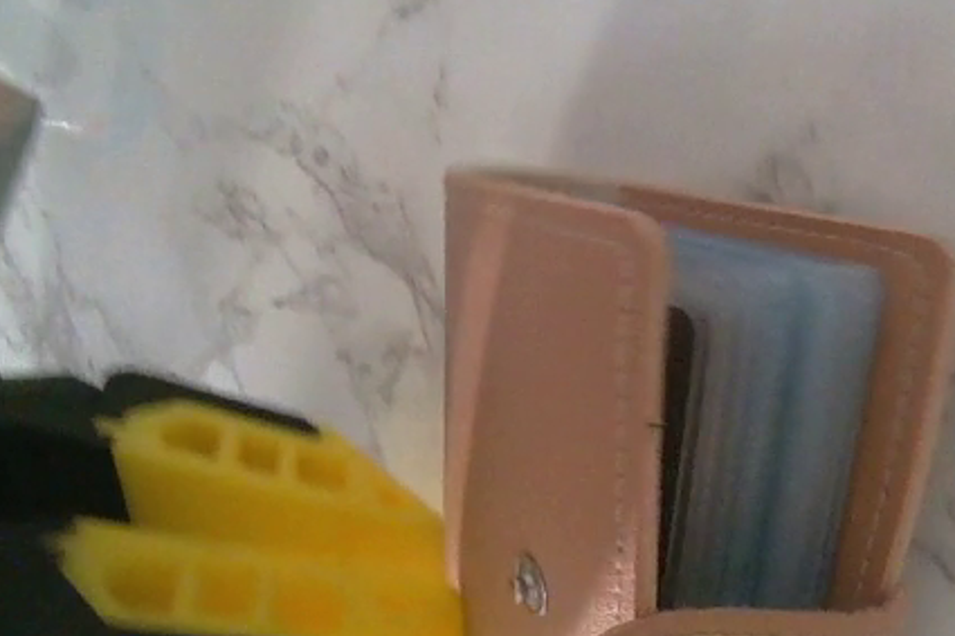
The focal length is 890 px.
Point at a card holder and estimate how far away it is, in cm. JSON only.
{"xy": [558, 259], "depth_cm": 10.6}
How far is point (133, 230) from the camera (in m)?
0.262
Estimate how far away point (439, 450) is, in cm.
18.2
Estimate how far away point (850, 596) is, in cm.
11.5
